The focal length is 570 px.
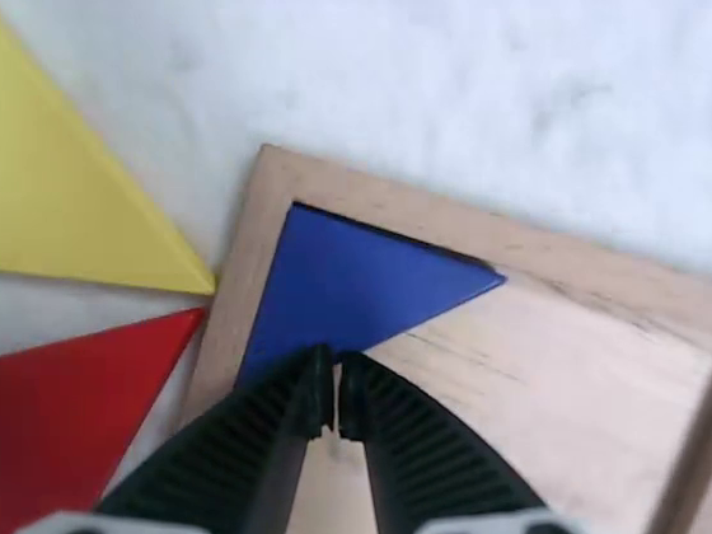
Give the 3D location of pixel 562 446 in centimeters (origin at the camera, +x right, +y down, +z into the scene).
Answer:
(4.7, 4.1, 13.0)

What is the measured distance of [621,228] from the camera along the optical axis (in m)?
0.12

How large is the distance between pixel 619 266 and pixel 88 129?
12.0 cm

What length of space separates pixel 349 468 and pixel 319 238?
54mm

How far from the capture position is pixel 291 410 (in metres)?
0.11

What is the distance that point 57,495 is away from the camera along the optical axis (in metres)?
0.14

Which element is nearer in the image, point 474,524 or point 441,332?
point 474,524

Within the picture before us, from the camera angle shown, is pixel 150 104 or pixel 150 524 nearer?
pixel 150 524

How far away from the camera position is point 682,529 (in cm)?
13.0

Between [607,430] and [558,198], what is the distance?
5.3 cm

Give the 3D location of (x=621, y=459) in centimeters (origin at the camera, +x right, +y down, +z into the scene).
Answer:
(6.0, 4.4, 13.0)

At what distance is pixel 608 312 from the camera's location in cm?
12.6

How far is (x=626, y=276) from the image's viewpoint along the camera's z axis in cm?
12.4

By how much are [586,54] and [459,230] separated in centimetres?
4.5

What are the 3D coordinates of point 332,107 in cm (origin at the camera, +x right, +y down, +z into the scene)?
(-0.5, -3.4, 12.4)

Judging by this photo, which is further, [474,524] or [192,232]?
[192,232]

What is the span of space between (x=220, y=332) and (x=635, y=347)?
9.2cm

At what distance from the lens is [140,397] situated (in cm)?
13.2

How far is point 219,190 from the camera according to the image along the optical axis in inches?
5.00

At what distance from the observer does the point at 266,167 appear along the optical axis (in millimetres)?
124

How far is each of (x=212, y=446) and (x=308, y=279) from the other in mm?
44
